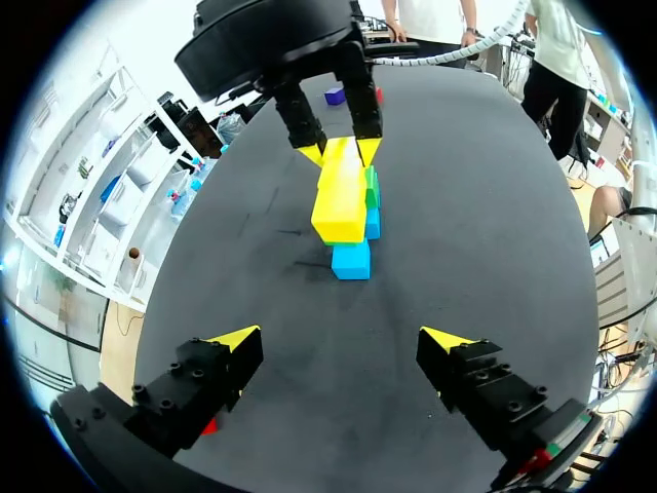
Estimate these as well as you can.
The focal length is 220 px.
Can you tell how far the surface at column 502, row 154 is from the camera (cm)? Its depth is about 24 cm.
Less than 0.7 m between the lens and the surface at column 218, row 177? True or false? True.
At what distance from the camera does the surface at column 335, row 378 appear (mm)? About 172 mm.
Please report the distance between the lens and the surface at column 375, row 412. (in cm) Somewhere near 15 cm.
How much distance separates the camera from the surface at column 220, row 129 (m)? The depth is 1.54 m.
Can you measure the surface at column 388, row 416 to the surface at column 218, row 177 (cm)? I get 46 cm.
